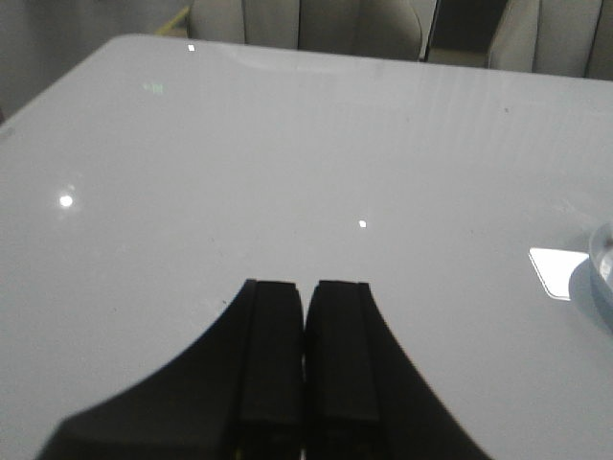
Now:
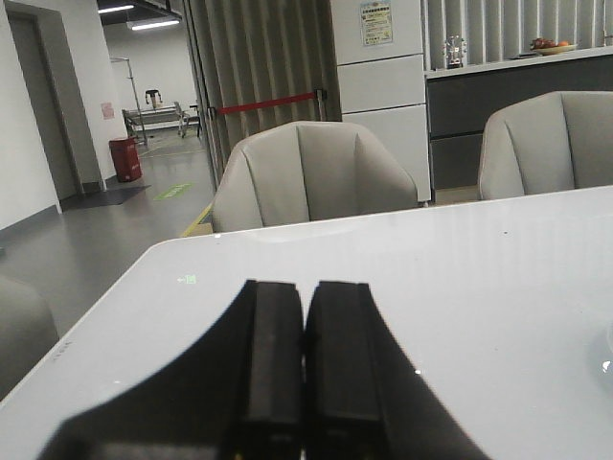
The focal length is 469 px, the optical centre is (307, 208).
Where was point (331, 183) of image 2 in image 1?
[330, 11]
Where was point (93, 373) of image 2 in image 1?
[36, 170]
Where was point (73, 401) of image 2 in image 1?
[11, 195]
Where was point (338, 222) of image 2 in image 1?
[329, 60]
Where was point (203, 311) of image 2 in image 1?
[166, 128]
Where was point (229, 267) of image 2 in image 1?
[201, 85]
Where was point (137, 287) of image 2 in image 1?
[94, 84]
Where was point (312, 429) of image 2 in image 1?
on the gripper
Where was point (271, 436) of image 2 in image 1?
on the gripper
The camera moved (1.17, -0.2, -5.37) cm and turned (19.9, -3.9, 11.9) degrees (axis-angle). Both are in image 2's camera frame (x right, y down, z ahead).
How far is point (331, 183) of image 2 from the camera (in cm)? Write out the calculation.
In image 1: (330, 11)
Lens distortion: small
With the camera's turn undone = (330, 11) rotated by (-19.9, 3.9, -11.9) degrees = (337, 179)
Parallax in x = 337 - 331 = 6 px, too small to triangulate
Depth by eye ≈ 118.6 cm
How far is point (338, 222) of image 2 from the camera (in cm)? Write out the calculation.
In image 1: (329, 60)
Lens distortion: small
With the camera's turn undone = (329, 60) rotated by (-19.9, 3.9, -11.9) degrees = (346, 222)
Parallax in x = 346 - 338 = 8 px, too small to triangulate
Depth by eye ≈ 89.6 cm
